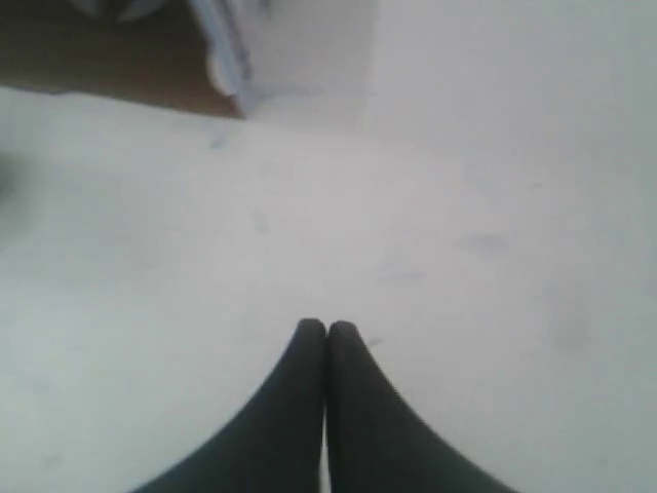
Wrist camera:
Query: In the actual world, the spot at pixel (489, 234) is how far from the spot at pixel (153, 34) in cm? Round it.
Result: 28 centimetres
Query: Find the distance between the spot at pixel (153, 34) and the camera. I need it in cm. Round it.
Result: 38 centimetres
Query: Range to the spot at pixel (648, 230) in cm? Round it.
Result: 34 centimetres
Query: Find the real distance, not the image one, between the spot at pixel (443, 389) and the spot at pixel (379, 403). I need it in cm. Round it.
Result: 24 centimetres
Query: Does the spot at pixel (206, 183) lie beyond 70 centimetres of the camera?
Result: no
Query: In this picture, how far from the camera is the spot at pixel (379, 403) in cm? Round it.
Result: 8 centimetres
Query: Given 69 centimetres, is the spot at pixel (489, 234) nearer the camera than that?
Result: yes
